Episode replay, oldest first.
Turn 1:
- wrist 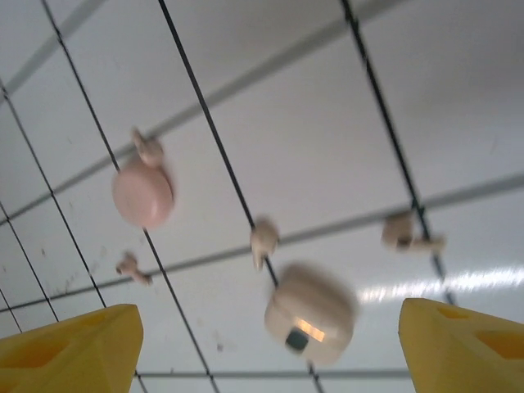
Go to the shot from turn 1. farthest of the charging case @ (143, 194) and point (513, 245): the charging case @ (143, 194)
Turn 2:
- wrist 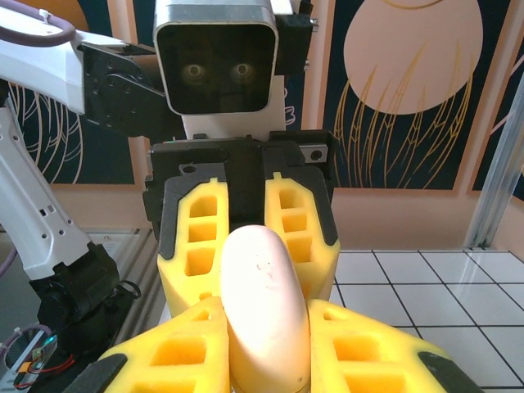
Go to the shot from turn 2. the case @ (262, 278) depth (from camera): 8.2 cm
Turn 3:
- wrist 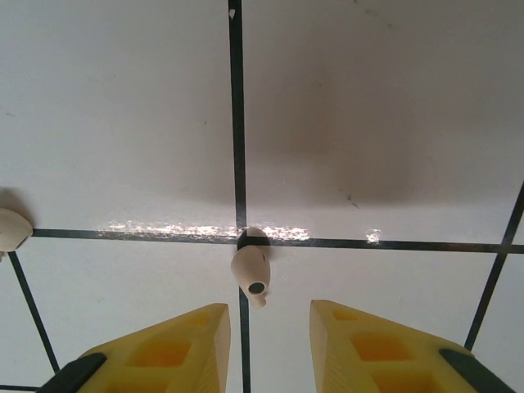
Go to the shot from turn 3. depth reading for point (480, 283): 12.8 cm
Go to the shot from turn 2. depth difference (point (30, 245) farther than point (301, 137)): 18.1 cm
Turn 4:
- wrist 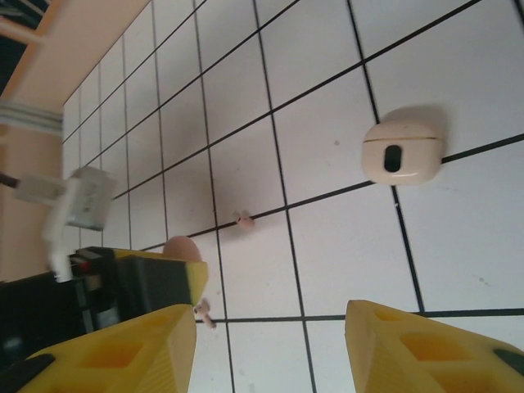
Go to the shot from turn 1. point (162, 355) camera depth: 30.0 cm
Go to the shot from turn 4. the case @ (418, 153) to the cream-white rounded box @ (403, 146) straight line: 1.1 cm
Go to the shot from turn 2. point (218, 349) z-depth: 6.5 cm
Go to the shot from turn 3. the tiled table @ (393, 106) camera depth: 10.2 cm
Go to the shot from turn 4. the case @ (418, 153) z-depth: 21.0 cm
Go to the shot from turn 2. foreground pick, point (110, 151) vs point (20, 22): point (20, 22)
